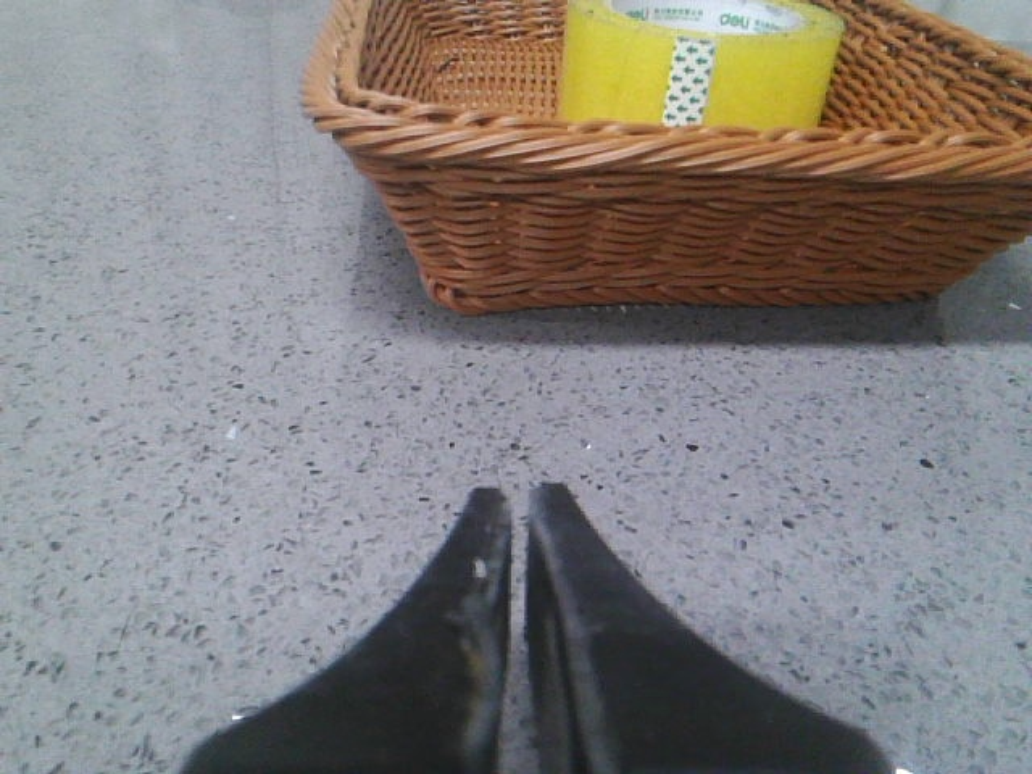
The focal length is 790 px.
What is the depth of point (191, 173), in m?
0.318
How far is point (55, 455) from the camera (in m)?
0.187
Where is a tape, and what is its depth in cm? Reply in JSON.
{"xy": [674, 63], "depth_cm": 28.8}
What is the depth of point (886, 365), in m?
0.240
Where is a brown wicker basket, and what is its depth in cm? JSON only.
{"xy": [521, 208], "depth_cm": 20.3}
